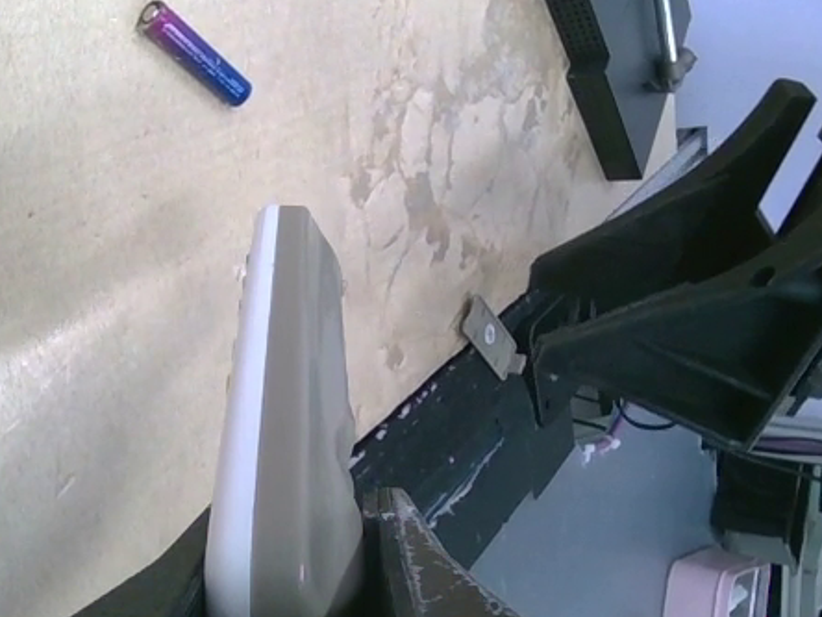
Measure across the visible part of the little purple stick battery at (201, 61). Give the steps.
True span ≈ 4.2 cm
Edges: (144, 10), (245, 100)
Span in the image = sqrt((245 - 144)^2 + (100 - 10)^2) = 135 px
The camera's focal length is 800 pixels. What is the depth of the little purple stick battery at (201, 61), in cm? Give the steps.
Depth = focal length * true span / span in the image = 800 * 4.2 / 135 = 24.9 cm
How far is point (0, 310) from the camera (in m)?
0.22
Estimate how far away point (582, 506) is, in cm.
56.9
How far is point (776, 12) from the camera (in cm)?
64.7
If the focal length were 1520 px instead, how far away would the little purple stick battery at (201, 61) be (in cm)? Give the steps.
Depth = focal length * true span / span in the image = 1520 * 4.2 / 135 = 47.3 cm
